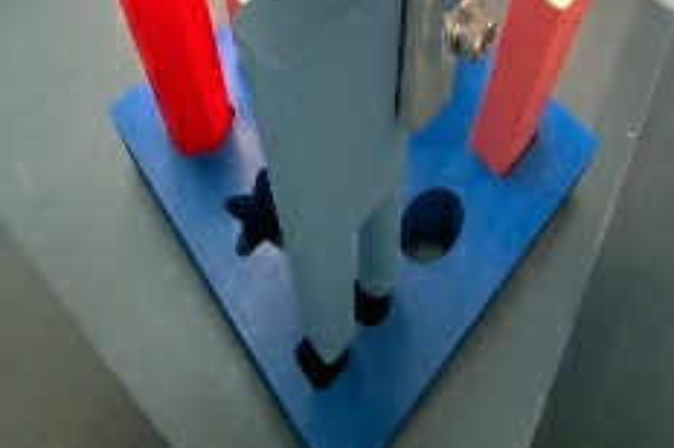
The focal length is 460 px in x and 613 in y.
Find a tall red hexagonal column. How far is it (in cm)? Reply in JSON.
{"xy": [172, 33], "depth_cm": 22.3}
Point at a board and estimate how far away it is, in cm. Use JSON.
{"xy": [437, 330], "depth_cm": 23.8}
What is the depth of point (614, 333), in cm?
25.2
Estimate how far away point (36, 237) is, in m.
0.30
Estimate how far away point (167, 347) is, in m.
0.28
